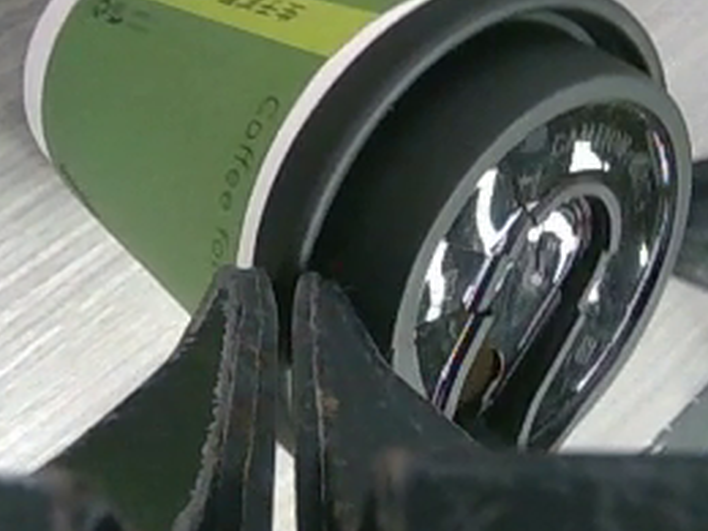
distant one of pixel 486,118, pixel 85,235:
pixel 85,235
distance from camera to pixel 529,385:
17.6 cm
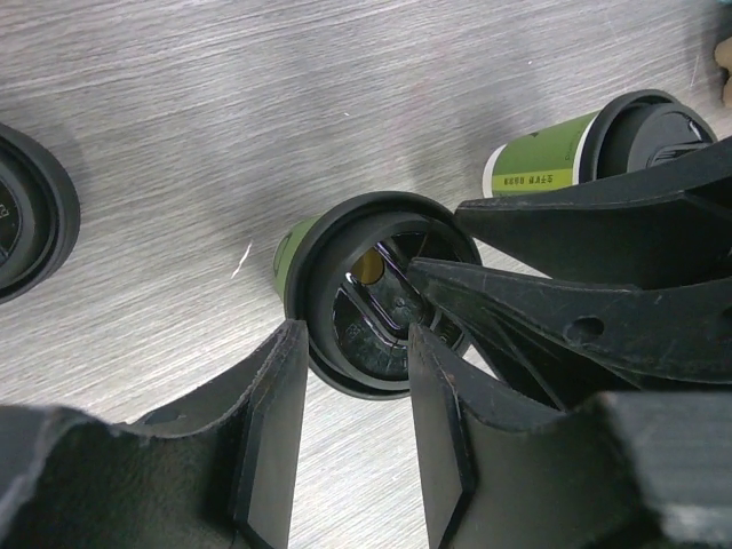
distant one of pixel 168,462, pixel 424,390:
pixel 424,390
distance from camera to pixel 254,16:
25.7 cm
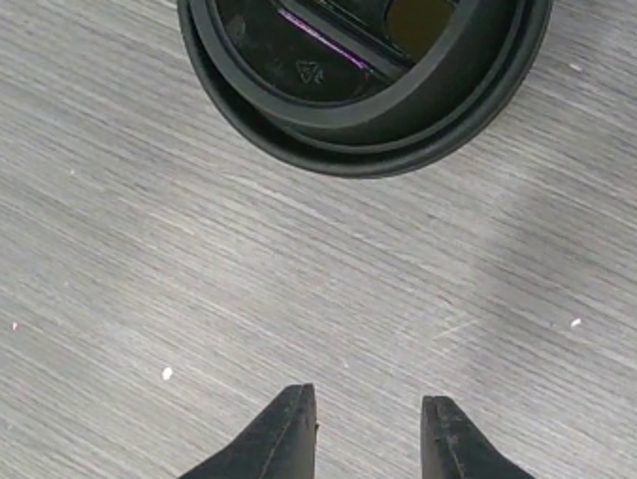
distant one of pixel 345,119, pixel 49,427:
pixel 49,427
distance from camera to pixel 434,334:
28.3 cm
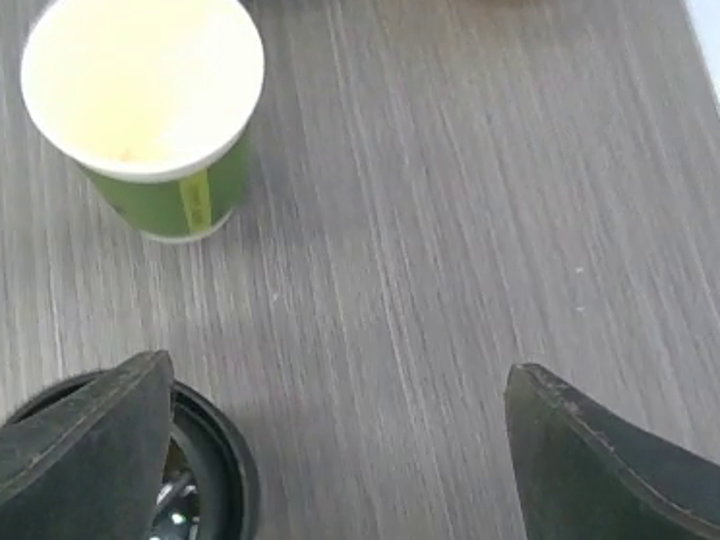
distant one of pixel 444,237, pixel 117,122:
pixel 444,237
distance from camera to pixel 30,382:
34.6 cm
